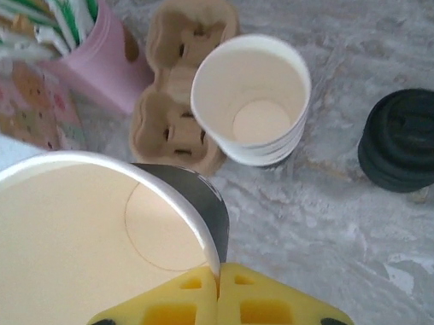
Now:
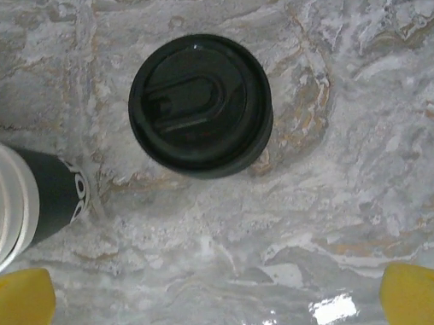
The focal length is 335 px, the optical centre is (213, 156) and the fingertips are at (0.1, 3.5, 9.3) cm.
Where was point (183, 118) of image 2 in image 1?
[408, 133]
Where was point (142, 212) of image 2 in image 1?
[317, 187]
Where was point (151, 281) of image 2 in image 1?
[301, 234]
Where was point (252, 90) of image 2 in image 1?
out of view
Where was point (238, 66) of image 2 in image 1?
out of view
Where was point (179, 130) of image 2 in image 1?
[404, 139]
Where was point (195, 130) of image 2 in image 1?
[412, 143]
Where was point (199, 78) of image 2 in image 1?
[429, 116]
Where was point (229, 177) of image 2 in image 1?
[390, 193]
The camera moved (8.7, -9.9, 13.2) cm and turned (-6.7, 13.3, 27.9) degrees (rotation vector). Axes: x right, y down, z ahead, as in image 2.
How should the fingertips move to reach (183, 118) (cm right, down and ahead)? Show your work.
In image 1: (408, 133)
Lens distortion: small
With the camera's turn undone = (408, 133) rotated by (6.7, -13.3, -27.9) degrees = (282, 33)
Parallax in x = 282 - 183 = 99 px
Pixels from centre = 282 - 213 = 69 px
Depth = (focal length * move right - pixels from centre * move ahead) / parallax = (335 * 8.7 - 69 * 13.2) / 99 = (2914.5 - 910.8) / 99 = 2003.7 / 99 = 20.2 cm
Right of the camera = (x - centre x) * depth / focal length = (183 - 213) * 20.2 / 335 = -1.8 cm
Down from the camera = (y - centre y) * depth / focal length = (118 - 156) * 20.2 / 335 = -2.3 cm
From the fingertips = (right, down, depth) - fingertips = (-1.8, -2.3, 20.2) - (0.1, 3.5, 9.3) = (-1.9, -5.8, 10.9) cm
Between the fingers? no
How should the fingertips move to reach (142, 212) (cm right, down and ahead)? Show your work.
In image 1: (317, 187)
Lens distortion: small
With the camera's turn undone = (317, 187) rotated by (6.7, -13.3, -27.9) degrees = (232, 117)
Parallax in y = 117 - 212 = -95 px
Pixels from centre = 117 - 156 = -39 px
Depth = (focal length * move down - pixels from centre * move ahead) / parallax = (335 * (-9.9) - (-39) * 13.2) / (-95) = (-3316.5 - (-514.8)) / (-95) = -2801.7 / (-95) = 29.5 cm
Right of the camera = (x - centre x) * depth / focal length = (142 - 213) * 29.5 / 335 = -6.3 cm
Down from the camera = (y - centre y) * depth / focal length = (212 - 156) * 29.5 / 335 = 4.9 cm
From the fingertips = (right, down, depth) - fingertips = (-6.3, 4.9, 29.5) - (0.1, 3.5, 9.3) = (-6.4, 1.4, 20.2) cm
Between the fingers? no
